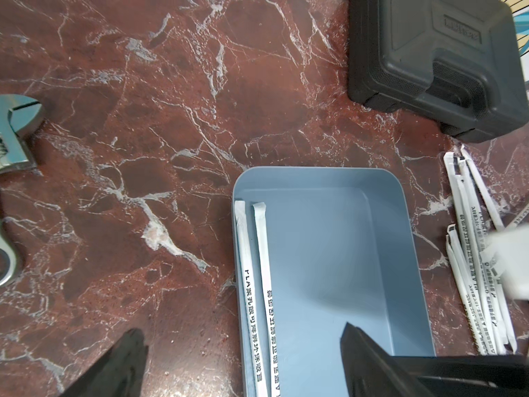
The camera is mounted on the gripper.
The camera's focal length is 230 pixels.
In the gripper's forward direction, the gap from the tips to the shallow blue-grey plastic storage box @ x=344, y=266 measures 13 cm.
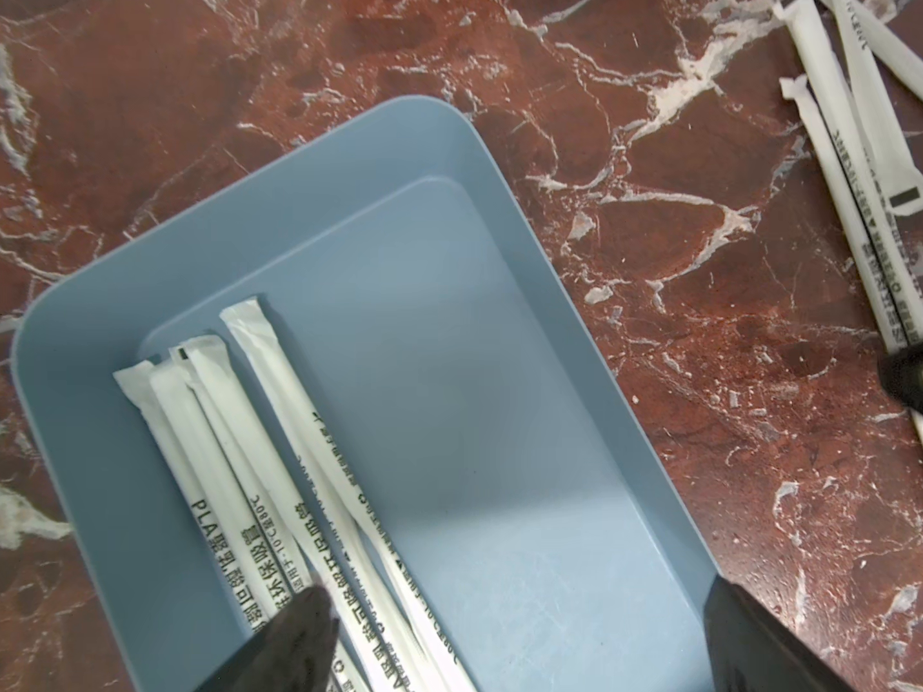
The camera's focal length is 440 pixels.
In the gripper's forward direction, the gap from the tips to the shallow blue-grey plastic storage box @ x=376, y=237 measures 14 cm.
